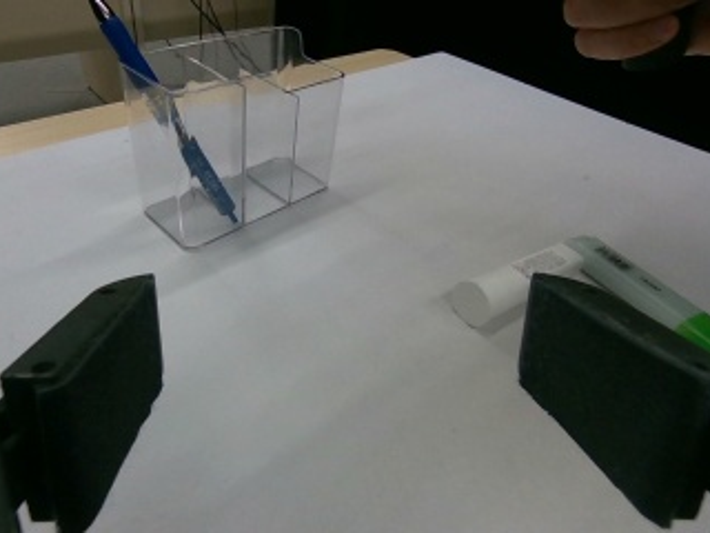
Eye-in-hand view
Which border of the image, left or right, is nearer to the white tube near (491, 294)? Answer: right
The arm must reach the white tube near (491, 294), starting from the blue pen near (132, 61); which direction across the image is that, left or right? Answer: right
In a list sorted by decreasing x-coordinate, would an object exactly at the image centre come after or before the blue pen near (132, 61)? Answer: before
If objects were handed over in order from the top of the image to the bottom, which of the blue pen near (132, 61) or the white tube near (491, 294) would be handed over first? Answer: the blue pen
